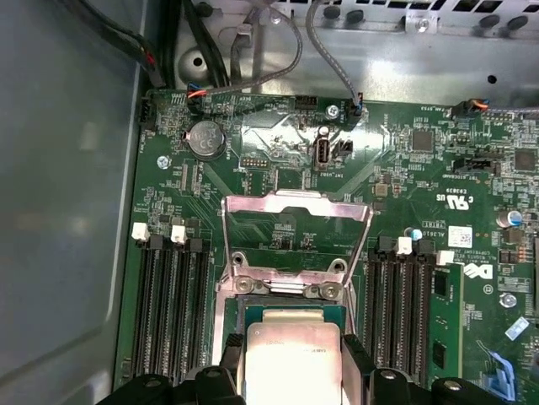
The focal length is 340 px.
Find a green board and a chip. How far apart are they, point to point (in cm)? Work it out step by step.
Green board: at (401, 170), depth ~ 18.8 cm
Chip: at (525, 156), depth ~ 18.6 cm
Gap across the image ~ 7.0 cm
Depth gap = 18.8 - 18.6 = 0.2 cm
Straight-line distance = sqrt(gap across the image**2 + depth gap**2) = sqrt(7.0**2 + 0.2**2) = 7.0 cm
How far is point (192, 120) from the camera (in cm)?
19.3
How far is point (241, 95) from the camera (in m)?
0.194
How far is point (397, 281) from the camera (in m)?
0.178
